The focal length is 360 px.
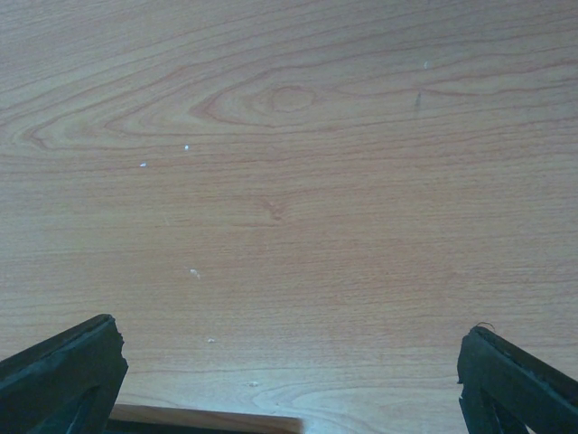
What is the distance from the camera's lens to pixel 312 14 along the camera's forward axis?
224 mm

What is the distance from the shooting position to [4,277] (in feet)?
0.899

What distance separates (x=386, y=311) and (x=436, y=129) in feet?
0.364

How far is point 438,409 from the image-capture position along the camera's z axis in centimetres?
20.2

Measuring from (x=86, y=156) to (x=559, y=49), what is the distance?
310 millimetres

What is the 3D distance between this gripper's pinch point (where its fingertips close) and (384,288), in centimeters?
12.8

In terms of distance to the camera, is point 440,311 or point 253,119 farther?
point 253,119

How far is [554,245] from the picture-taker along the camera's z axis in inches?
7.53

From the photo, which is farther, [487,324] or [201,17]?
[201,17]

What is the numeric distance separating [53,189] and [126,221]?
0.069m

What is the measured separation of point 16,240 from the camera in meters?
0.273

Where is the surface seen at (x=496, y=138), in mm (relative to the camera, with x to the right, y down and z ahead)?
(117, -44, 199)

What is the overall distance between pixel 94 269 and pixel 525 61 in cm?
30.8

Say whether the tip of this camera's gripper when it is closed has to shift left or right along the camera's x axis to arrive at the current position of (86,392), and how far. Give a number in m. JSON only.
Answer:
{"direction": "left", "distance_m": 0.050}

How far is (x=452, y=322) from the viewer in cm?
20.2

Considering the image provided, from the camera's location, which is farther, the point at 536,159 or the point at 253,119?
the point at 253,119

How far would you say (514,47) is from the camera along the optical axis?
198 mm

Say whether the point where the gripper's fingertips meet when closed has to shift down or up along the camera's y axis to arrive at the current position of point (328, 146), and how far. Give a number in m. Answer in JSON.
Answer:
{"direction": "up", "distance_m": 0.077}

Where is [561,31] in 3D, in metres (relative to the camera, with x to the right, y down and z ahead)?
(0.149, -0.102, 0.193)

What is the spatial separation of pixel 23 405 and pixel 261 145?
0.187m

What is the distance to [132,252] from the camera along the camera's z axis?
0.818 ft

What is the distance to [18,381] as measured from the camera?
0.211 ft

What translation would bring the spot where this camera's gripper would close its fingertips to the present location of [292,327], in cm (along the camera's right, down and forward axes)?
(0.1, 3.6, 12.7)

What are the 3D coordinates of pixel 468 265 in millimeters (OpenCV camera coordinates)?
(102, 28, 201)

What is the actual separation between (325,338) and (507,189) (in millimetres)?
136
